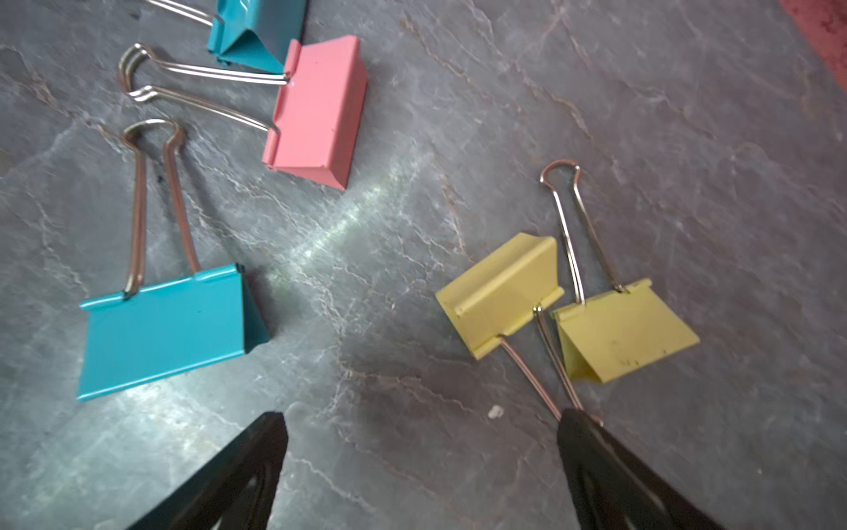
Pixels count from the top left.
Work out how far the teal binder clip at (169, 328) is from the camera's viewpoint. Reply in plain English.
The teal binder clip at (169, 328) has a depth from the camera of 10.5 cm.
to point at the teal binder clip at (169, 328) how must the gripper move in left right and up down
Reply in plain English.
The end effector points straight at the teal binder clip at (169, 328) after shifting 8.9 cm to the left and 2.1 cm up.
